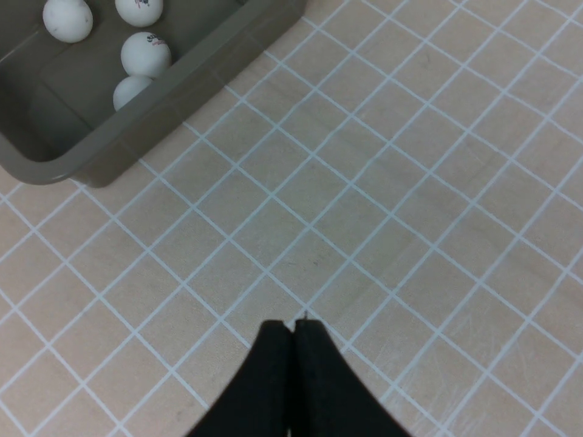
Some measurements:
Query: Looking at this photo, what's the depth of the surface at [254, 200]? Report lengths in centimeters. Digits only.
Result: 42.3
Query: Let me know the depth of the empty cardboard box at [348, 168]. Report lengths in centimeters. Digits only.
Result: not in the image
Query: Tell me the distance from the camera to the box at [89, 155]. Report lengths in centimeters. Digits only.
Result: 34.3
